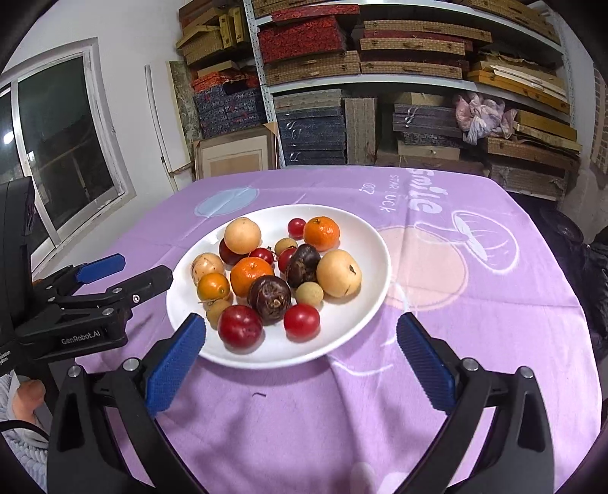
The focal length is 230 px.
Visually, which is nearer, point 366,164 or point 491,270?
point 491,270

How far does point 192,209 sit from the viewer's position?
0.532 meters

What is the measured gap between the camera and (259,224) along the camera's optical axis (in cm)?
35.7

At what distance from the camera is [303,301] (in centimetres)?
21.3

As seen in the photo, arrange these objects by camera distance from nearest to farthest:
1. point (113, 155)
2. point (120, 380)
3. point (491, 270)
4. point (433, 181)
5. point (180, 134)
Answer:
point (120, 380) → point (491, 270) → point (433, 181) → point (113, 155) → point (180, 134)

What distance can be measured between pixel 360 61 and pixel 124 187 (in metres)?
1.559

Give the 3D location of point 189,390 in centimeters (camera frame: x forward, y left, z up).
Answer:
(17.7, 10.7, -13.6)

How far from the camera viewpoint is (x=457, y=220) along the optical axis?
32.5 centimetres

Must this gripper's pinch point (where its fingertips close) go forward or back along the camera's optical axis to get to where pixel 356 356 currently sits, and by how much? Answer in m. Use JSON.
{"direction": "forward", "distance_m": 0.060}

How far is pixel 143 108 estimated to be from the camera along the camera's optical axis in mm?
1024

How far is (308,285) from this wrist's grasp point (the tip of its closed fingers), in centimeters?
9.0

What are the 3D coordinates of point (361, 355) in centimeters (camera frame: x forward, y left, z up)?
(19.0, -5.4, -9.4)

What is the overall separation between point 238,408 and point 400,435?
0.444 ft

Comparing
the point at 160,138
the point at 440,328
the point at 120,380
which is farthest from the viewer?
the point at 160,138

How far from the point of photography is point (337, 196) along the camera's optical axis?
1.469ft

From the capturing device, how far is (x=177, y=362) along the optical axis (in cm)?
7.6

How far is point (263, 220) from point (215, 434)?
11.68 inches

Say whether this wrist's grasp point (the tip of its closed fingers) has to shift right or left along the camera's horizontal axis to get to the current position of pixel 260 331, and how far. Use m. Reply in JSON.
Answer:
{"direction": "left", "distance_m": 0.037}

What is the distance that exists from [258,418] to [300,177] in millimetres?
528

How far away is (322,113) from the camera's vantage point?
1.136 metres

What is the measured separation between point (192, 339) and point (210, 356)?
0.092m

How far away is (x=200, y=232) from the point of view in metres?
0.426

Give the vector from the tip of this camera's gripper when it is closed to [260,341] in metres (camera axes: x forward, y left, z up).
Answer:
(0.078, 0.039, -0.050)

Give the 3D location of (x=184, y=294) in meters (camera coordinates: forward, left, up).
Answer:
(0.252, 0.140, -0.053)

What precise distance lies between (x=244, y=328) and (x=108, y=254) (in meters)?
0.507

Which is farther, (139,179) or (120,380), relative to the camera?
(139,179)

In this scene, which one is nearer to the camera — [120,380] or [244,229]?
[120,380]
